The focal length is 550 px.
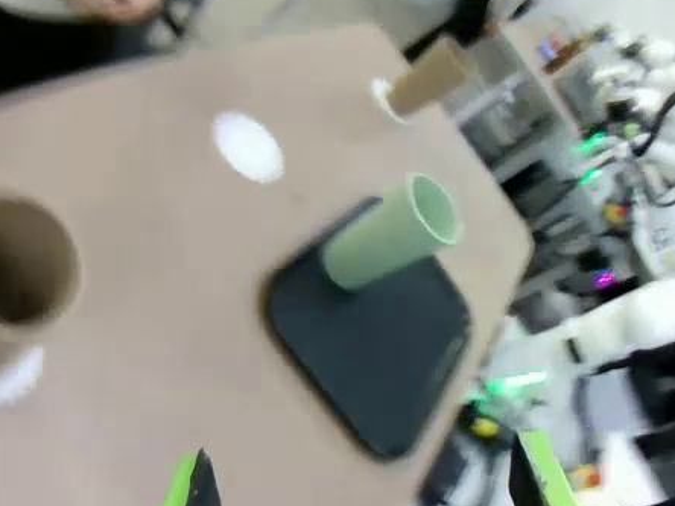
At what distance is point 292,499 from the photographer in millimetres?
506

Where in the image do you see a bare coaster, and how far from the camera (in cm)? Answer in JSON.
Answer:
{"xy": [247, 146], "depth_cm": 68.3}

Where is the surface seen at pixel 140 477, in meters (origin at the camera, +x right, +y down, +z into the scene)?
(-0.165, 0.189, 0.419)

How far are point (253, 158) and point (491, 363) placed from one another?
697mm

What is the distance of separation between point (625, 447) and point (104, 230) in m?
1.32

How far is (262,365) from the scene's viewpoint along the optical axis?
0.56 meters

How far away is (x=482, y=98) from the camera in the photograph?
230.7cm

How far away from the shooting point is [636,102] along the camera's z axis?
1007mm

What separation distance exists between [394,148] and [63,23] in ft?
1.87

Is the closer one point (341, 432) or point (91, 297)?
point (91, 297)

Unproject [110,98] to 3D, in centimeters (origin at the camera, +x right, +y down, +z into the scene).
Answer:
(-25.3, -17.3, 56.5)

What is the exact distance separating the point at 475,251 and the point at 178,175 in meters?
0.57

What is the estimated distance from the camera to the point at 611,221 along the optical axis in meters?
2.31

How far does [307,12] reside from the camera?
2.85 m

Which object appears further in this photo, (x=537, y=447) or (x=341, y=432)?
(x=341, y=432)

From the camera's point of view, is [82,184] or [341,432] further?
[341,432]

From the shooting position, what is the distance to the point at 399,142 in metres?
0.96

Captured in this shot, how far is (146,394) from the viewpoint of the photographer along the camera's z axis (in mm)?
458
